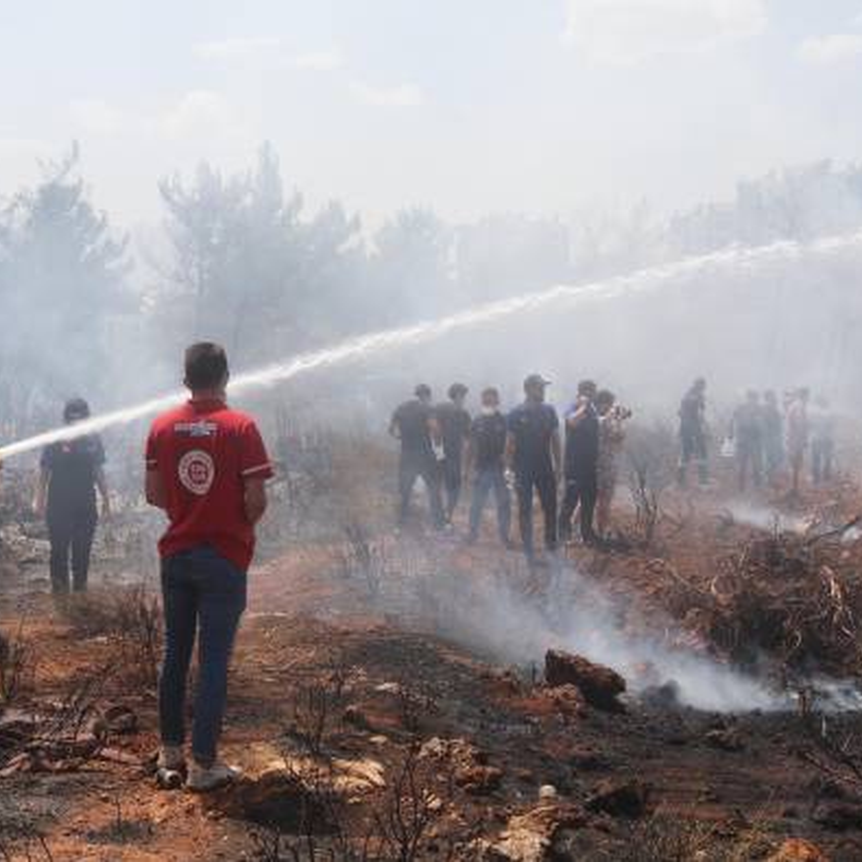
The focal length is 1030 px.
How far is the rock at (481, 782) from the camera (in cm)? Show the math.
Edges: (454, 780), (501, 780)
Physical span ≈ 20.3 cm
Span in the image = 501 - 454 = 47 px
Depth = focal length · physical span / span in the image = 1030 · 20.3 / 47 = 444.9 cm
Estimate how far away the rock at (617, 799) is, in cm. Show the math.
Edges: (586, 800), (650, 804)
Physical span ≈ 27.1 cm
Span in the image = √((650 - 586)² + (804 - 800)²) = 64 px
Depth = focal length · physical span / span in the image = 1030 · 27.1 / 64 = 436.1 cm
